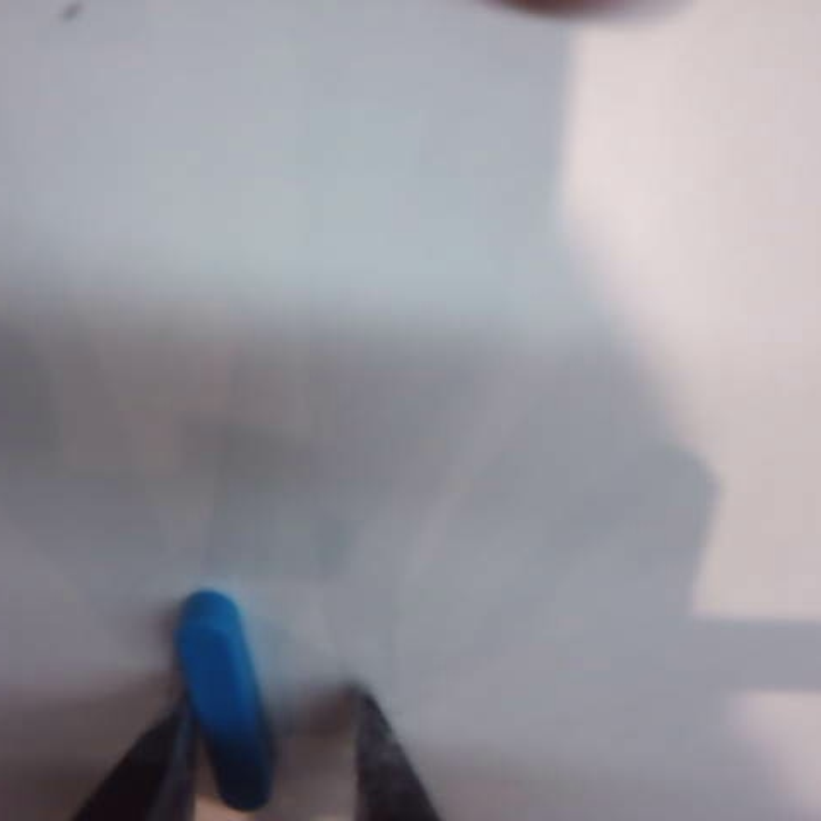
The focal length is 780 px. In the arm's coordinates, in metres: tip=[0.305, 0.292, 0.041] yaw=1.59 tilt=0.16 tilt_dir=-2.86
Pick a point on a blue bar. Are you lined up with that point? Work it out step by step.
Blue bar: pixel (221, 693)
Spot straight below the gripper: (274, 710)
Error right in the image ≈ -0.005 m
Error up in the image ≈ 0.006 m
Image right, in the arm's axes = (cos(yaw), sin(yaw)) = (cos(1.59), sin(1.59)) = (-0.019, 1.000)
Image up, in the arm's axes = (-sin(yaw), cos(yaw)) = (-1.000, -0.019)
Move = error right × image right + error up × image up = -0.005 × (-0.019, 1.000) + 0.006 × (-1.000, -0.019) = (-0.006, -0.005) m
Target = tip + move = (0.305, 0.292) + (-0.006, -0.005) = (0.299, 0.287) m
Length of the move = √((-0.006)² + (-0.005)²) = 0.008 m
Lined up (within 0.02 m)? 0.008 < 0.02, so yes
